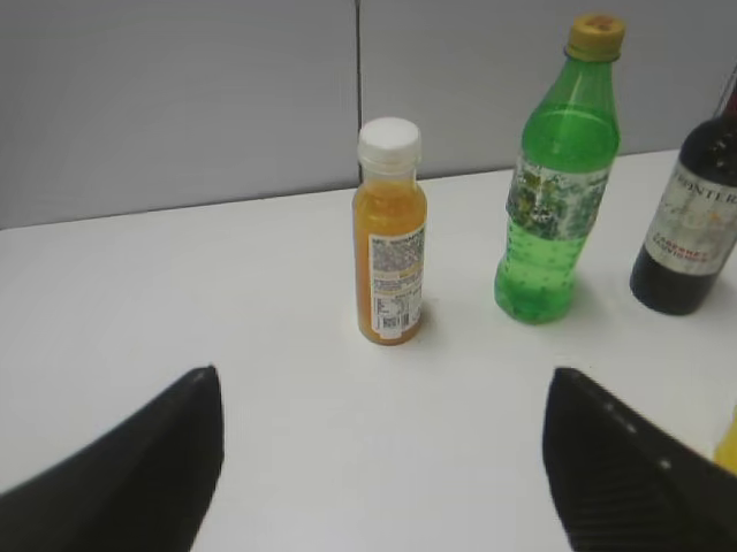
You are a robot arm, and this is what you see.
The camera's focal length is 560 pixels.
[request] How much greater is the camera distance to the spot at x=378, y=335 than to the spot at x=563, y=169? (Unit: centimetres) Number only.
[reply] 8.0
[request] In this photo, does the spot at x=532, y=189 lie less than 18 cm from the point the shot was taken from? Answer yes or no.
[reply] no
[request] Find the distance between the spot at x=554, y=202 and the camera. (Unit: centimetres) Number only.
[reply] 36.7
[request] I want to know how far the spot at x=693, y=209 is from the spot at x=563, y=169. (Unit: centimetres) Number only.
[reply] 11.6
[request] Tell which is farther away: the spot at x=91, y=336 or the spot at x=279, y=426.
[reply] spot at x=91, y=336
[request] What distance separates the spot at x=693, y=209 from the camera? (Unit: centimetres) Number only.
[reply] 39.5
